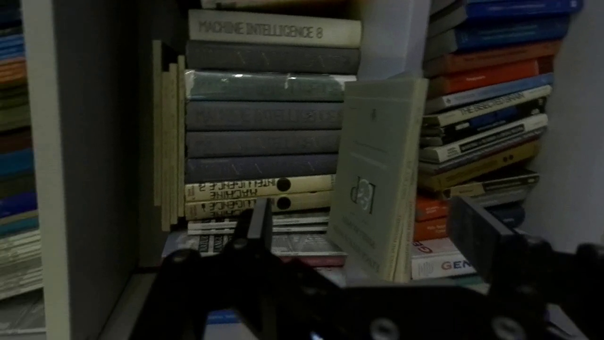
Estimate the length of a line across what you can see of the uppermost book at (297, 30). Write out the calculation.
Physical size ~ 25.1 cm
Opposite edges: (188, 24), (361, 34)
Size in the image = sqrt((361 - 188)**2 + (34 - 24)**2) = 173 px
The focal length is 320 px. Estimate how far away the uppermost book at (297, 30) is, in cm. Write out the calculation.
Distance = focal length * physical size / size in the image = 320 * 25.1 / 173 = 46.4 cm
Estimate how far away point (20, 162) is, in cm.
40.6
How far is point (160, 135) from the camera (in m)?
0.47
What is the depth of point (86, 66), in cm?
36.6
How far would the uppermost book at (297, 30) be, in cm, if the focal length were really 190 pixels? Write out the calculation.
Distance = focal length * physical size / size in the image = 190 * 25.1 / 173 = 27.6 cm
